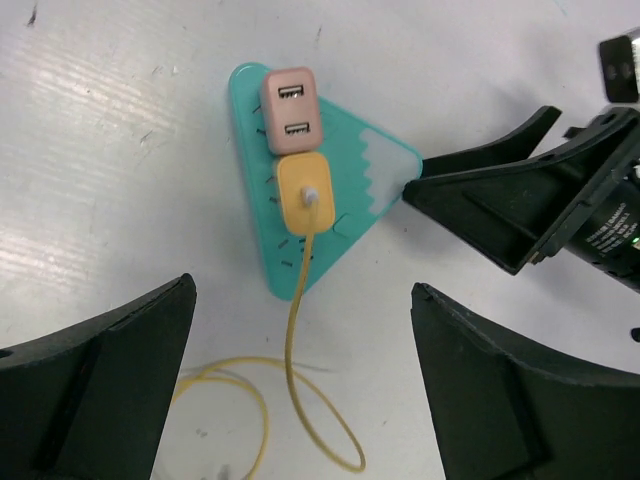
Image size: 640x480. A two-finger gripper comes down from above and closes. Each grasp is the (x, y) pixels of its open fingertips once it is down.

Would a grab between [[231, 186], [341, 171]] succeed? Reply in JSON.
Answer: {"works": true}

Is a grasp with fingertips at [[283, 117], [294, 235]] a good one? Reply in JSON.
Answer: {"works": false, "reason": "too_narrow"}

